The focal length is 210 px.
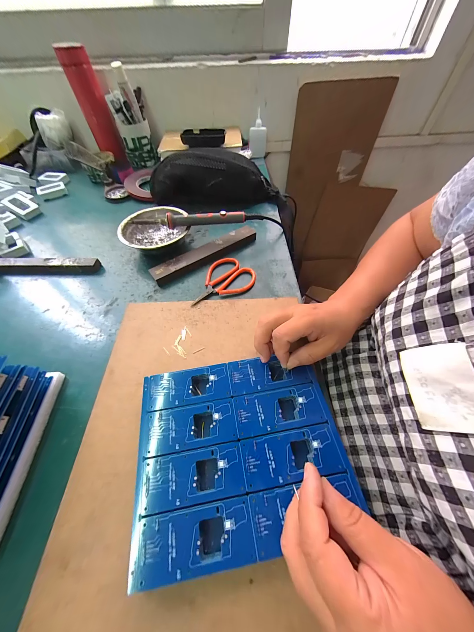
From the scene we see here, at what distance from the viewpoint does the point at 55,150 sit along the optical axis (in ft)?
1.87

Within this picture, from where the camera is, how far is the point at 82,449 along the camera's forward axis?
0.22 meters

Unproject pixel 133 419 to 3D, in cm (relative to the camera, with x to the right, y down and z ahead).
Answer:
(-11.5, 11.5, 23.9)

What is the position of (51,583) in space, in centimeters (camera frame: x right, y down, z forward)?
(-14.7, 21.2, 17.0)

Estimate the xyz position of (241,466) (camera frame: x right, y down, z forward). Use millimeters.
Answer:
(4, 139, 198)

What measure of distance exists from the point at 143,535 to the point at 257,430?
4.81 inches

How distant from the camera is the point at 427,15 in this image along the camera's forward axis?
1.587 ft

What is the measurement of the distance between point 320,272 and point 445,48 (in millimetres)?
672

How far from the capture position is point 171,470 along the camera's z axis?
0.20 m

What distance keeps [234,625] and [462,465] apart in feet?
0.64

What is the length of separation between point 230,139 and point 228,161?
196 millimetres

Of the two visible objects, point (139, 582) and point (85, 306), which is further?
point (85, 306)

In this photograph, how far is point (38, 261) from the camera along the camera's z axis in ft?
1.24

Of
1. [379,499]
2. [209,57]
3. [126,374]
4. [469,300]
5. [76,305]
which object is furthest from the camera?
[209,57]

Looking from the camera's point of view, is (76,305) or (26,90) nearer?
(76,305)

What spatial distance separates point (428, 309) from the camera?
16.9cm

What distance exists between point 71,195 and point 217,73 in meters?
0.47

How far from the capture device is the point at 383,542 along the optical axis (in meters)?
0.13

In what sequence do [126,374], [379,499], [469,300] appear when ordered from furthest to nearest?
[126,374] > [379,499] > [469,300]

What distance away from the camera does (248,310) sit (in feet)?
1.06

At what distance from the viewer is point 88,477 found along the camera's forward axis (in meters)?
0.21

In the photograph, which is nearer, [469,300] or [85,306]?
[469,300]

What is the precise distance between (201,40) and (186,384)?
741 mm
